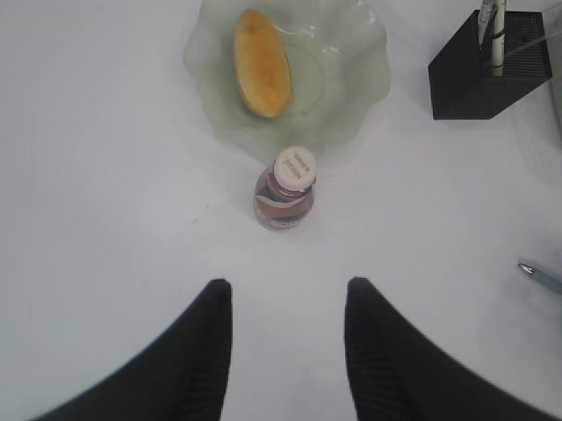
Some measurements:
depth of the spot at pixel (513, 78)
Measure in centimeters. 42.3 cm
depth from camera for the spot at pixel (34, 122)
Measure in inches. 18.6 in
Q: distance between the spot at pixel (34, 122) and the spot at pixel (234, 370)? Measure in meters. 0.340 m
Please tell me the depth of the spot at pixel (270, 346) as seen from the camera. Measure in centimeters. 44.5 cm
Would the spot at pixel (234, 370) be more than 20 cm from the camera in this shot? yes
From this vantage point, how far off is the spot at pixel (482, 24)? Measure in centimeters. 42.2 cm
